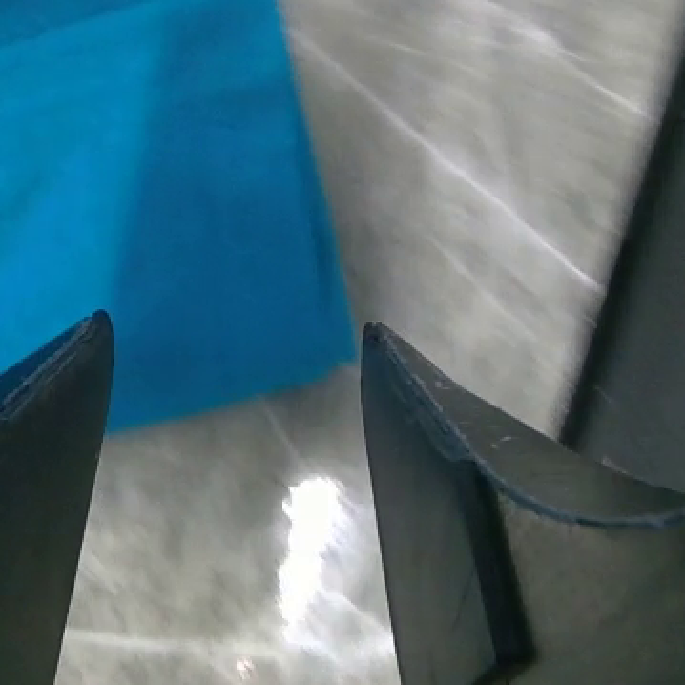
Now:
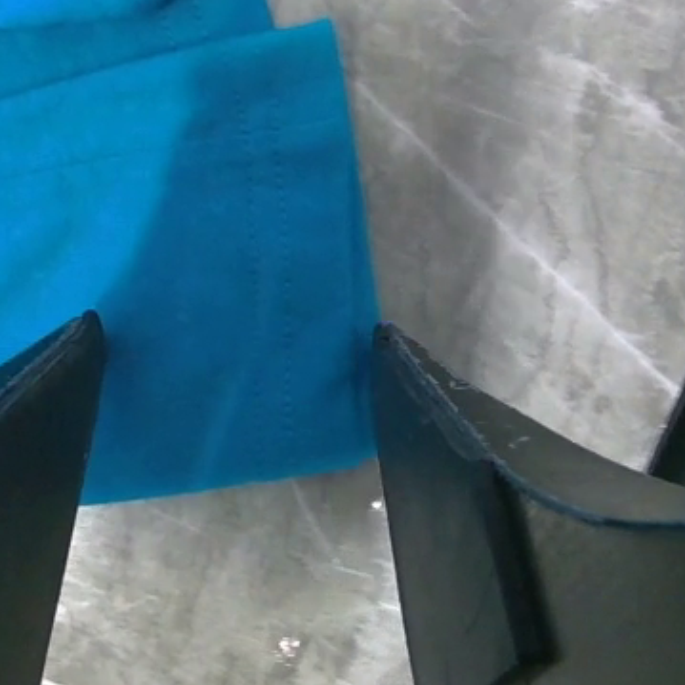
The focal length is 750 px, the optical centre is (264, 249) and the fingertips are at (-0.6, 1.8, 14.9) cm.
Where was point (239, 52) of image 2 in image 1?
[185, 4]
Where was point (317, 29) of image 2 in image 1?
out of view
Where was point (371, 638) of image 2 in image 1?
[345, 542]
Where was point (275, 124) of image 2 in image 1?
[222, 69]
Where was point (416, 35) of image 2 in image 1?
out of view
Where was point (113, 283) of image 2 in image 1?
[83, 225]
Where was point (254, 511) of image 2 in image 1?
[229, 434]
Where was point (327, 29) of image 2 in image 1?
out of view
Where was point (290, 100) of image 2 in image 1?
[234, 46]
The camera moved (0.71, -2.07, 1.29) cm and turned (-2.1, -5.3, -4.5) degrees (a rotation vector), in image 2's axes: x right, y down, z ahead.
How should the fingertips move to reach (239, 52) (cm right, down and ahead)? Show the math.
In image 1: (185, 4)
Lens distortion: small
Corrected for the turn = (185, 4) rotated by (2.1, 5.3, 4.5) degrees = (275, -28)
Shift in y = -28 − 52 = -80 px
Pixels from centre = -28 − 249 = -277 px
Depth = (focal length × move down − pixels from centre × move ahead) / shift = (750 × (-2.07) − (-277) × 1.29) / (-80) = (-1552.5 − (-357.33)) / (-80) = -1195.17 / (-80) = 14.9 cm
Right of the camera = (x − centre x) × depth / focal length = (239 − 264) × 14.9 / 750 = -0.5 cm
Down from the camera = (y − centre y) × depth / focal length = (52 − 249) × 14.9 / 750 = -3.9 cm
Offset = (right, down, depth) − fingertips = (-0.5, -3.9, 14.9) − (-0.6, 1.8, 14.9) = (0.1, -5.7, 0.0) cm
Would closing now pinch that exact spot? no
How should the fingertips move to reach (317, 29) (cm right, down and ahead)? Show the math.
In image 1: out of view, so can't triangulate
Estimated depth ≈ 14.4 cm
Right of the camera = (x − centre x) × depth / focal length = (317 − 264) × 14.4 / 750 = 1.0 cm
Down from the camera = (y − centre y) × depth / focal length = (29 − 249) × 14.4 / 750 = -4.2 cm
Offset = (right, down, depth) − fingertips = (1.0, -4.2, 14.4) − (-0.6, 1.8, 14.9) = (1.6, -6.0, -0.5) cm
Would closing now pinch that exact spot? no
